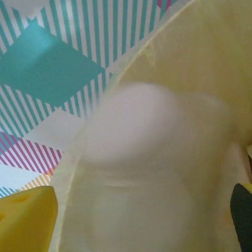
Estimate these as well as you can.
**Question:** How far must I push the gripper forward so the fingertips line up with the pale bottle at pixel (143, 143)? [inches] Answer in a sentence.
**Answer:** Depth-wise, along the approach, the pale bottle at pixel (143, 143) lies in front of the fingers by 2.6 inches.

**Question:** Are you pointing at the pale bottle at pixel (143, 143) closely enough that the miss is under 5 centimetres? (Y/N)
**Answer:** Y.

